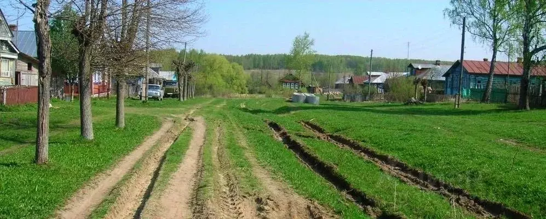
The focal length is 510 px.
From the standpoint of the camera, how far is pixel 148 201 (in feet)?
29.4

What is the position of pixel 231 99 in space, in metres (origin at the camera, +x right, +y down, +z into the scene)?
(-5.24, -1.22, 65.56)

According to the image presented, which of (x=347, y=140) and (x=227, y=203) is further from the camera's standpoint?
(x=347, y=140)

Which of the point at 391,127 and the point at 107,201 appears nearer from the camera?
the point at 107,201

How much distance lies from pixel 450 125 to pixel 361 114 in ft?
28.4

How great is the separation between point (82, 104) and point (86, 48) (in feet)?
6.12

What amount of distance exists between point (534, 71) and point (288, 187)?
45.8m

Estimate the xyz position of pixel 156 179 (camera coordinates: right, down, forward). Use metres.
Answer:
(-2.46, 1.49, 10.90)

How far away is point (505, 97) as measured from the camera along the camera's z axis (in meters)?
45.6

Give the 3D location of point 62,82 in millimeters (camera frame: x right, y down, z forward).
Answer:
(-17925, -2264, 43812)

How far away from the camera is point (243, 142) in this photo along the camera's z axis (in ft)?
61.0

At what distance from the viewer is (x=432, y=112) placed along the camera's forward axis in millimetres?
36438

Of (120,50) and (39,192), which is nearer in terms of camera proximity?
(39,192)

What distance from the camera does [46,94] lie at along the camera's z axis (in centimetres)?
1116

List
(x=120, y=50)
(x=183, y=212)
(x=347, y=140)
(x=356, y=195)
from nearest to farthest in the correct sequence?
(x=183, y=212) < (x=356, y=195) < (x=120, y=50) < (x=347, y=140)

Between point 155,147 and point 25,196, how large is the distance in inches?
303

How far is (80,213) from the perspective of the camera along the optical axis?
26.9 ft

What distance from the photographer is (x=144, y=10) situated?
15.0m

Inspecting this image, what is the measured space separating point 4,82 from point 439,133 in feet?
98.8

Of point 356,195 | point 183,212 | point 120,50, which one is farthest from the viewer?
point 120,50

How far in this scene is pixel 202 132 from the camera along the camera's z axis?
853 inches

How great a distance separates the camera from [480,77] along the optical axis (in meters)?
61.1

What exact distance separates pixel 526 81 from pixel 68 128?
94.7ft
